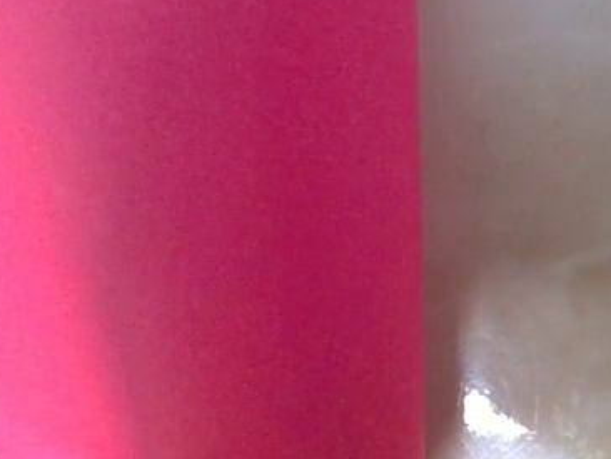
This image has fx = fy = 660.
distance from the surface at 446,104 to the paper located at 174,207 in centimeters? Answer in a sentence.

The surface at 446,104 and the paper located at 174,207 sit about 3.7 centimeters from each other.

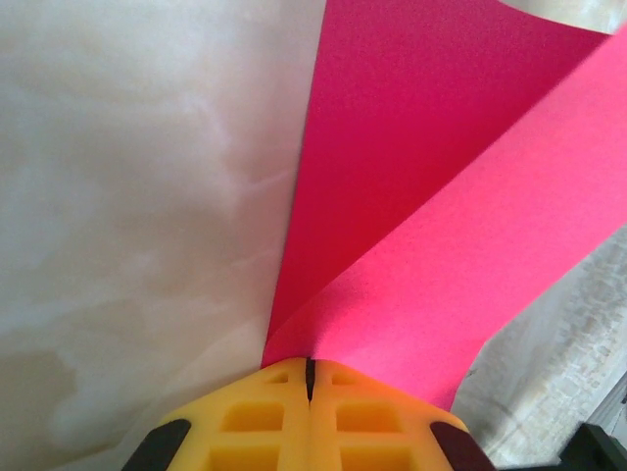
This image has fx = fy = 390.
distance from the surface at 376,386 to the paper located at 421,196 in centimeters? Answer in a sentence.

The surface at 376,386 and the paper located at 421,196 sit about 4.4 centimeters from each other.

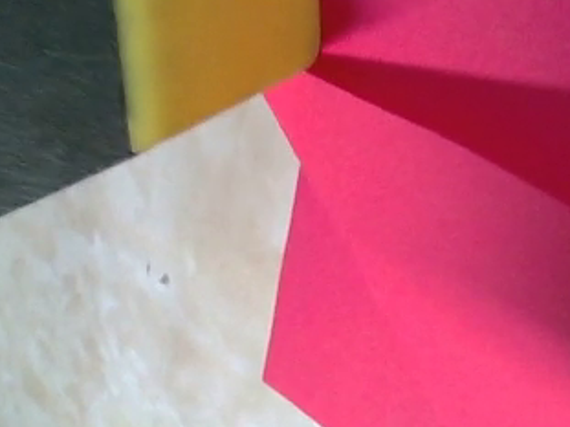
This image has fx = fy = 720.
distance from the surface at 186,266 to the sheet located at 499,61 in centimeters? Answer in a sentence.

The surface at 186,266 and the sheet located at 499,61 sit about 12.4 centimeters from each other.

